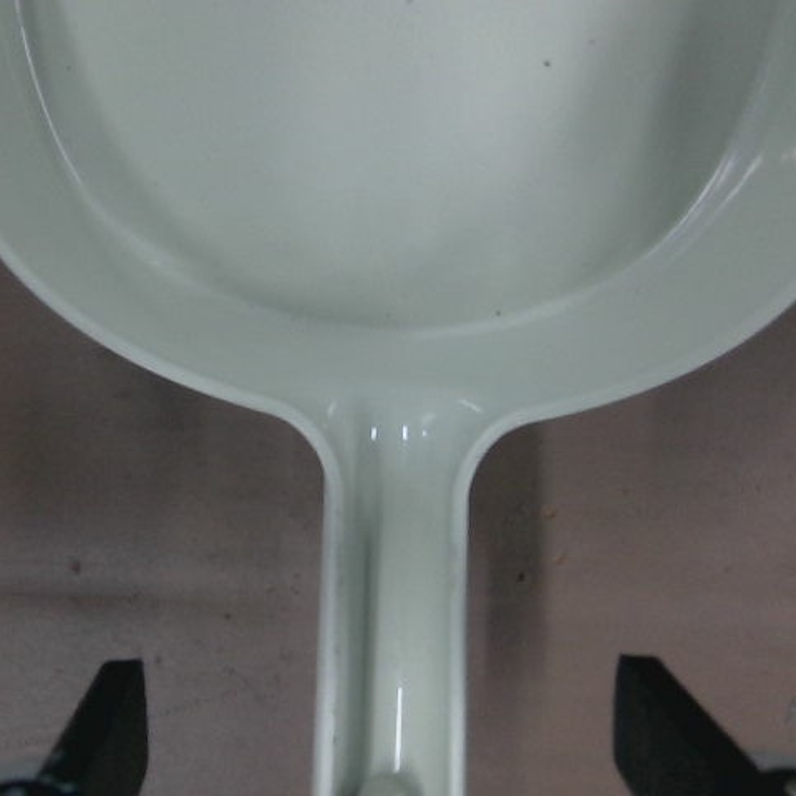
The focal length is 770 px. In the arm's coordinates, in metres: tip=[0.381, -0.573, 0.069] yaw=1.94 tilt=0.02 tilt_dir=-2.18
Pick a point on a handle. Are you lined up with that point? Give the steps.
Handle: pixel (390, 614)
Going straight down, the gripper lands at: (376, 674)
Offset right in the image ≈ 0.003 m
Offset up in the image ≈ 0.011 m
Image right, in the arm's axes = (cos(yaw), sin(yaw)) = (cos(1.94), sin(1.94)) = (-0.361, 0.933)
Image up, in the arm's axes = (-sin(yaw), cos(yaw)) = (-0.933, -0.361)
Move = offset right × image right + offset up × image up = 0.003 × (-0.361, 0.933) + 0.011 × (-0.933, -0.361) = (-0.011, -0.001) m
Goal = tip + move = (0.381, -0.573) + (-0.011, -0.001) = (0.370, -0.574) m
Length of the move = √((-0.011)² + (-0.001)²) = 0.011 m
Lined up (within 0.02 m)? 0.011 < 0.02, so yes
